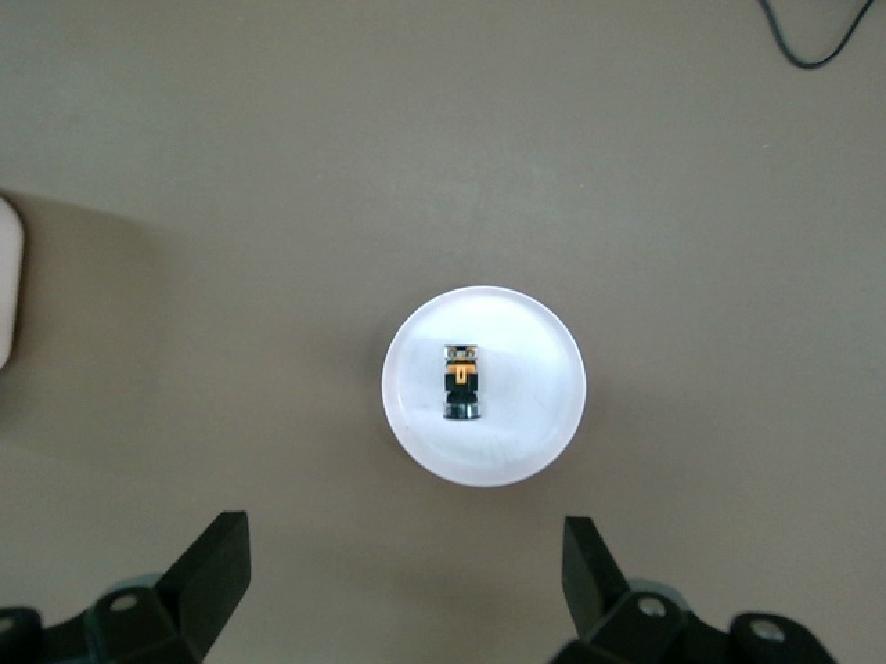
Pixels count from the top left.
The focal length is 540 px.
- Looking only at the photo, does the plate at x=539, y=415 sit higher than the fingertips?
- Yes.
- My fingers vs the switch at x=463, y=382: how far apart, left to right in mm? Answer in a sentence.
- The off-center distance of the switch at x=463, y=382 from the gripper centerline is 28 mm right.
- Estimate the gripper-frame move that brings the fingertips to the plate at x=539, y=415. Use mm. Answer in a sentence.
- Using the gripper's own axes, the move from the fingertips to the plate at x=539, y=415 is 100 mm right, 54 mm down and 329 mm forward.
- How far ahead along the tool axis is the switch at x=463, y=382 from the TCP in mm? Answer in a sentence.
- In the pointing direction, the distance still to close between the jaws and the switch at x=463, y=382 is 304 mm.
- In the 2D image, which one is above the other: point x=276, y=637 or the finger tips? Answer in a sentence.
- In the 2D image, the finger tips are above point x=276, y=637.
